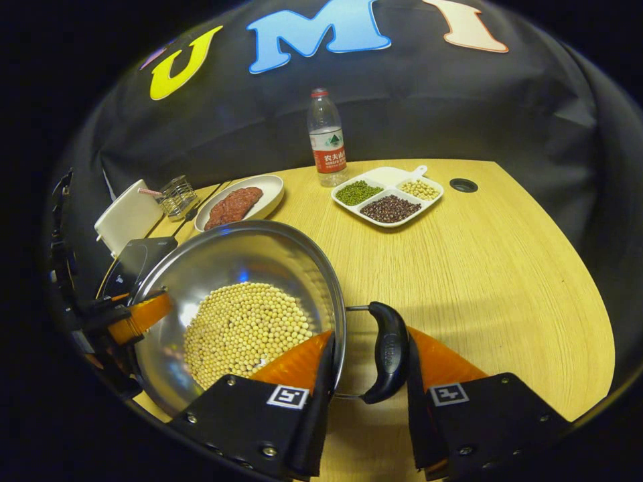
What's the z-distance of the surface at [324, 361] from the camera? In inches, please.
3.9in
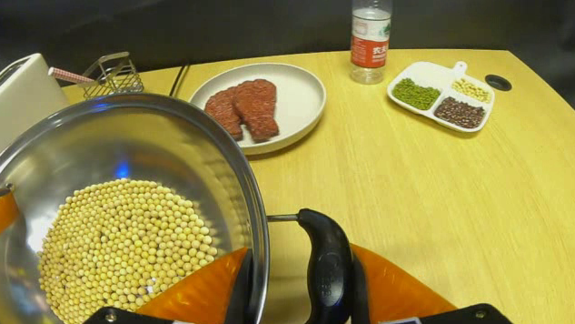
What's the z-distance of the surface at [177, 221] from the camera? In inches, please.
8.0in
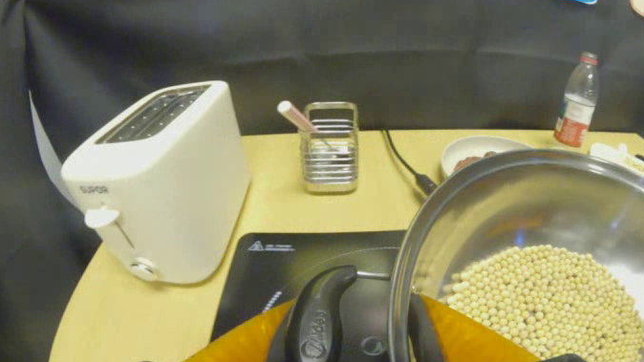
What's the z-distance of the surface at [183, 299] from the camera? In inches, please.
11.2in
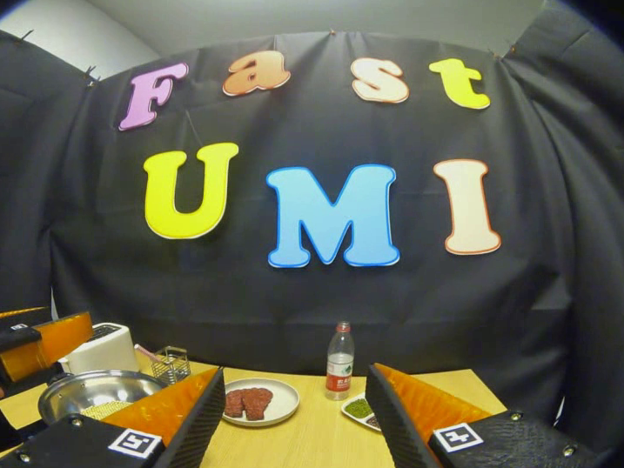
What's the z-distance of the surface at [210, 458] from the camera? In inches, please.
11.8in
